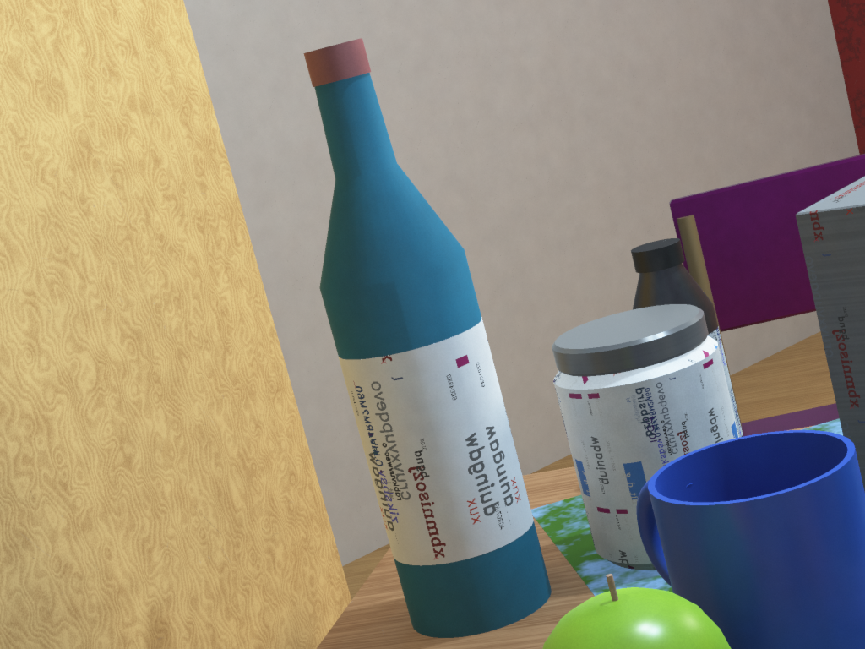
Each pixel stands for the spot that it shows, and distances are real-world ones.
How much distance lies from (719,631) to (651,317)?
0.865 feet

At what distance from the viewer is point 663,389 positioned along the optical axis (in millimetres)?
781

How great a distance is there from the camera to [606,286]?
14.421ft

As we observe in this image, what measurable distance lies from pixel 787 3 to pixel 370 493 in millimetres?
2129

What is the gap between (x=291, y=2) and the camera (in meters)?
3.787

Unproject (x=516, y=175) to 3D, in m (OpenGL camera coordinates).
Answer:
(0.227, 0.403, -4.203)

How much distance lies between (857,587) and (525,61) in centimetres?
368.5

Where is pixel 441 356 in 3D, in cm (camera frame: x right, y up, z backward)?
(0.4, -1.6, -76.1)

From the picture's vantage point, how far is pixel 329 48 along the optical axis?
0.754 m

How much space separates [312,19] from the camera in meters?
3.823

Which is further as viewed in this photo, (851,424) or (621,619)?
(851,424)

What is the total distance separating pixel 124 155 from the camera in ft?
2.968

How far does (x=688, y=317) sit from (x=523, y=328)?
134.38 inches

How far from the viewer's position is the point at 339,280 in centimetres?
76.4

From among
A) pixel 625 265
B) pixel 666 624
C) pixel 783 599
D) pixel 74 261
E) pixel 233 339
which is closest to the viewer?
pixel 666 624

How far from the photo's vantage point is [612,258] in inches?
173.61

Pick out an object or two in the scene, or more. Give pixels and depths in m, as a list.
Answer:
- jar (637, 411): 0.783 m
- bottle (421, 377): 0.760 m
